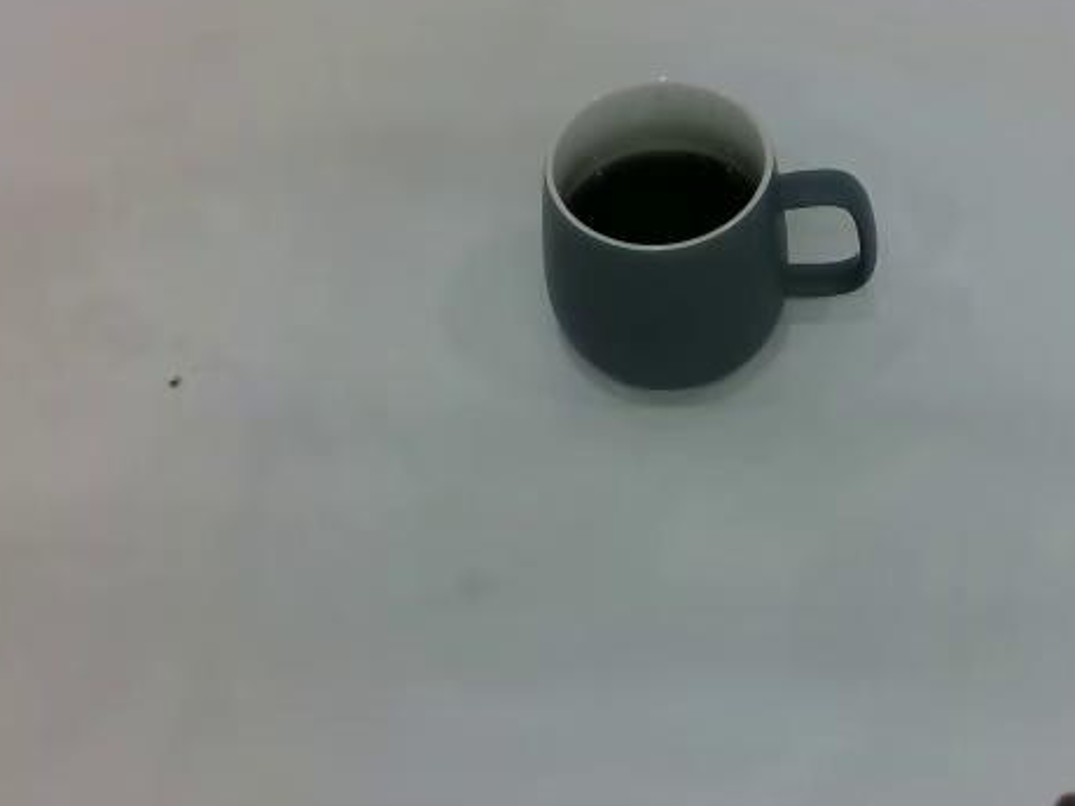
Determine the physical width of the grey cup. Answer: Looks like 10.3 cm.
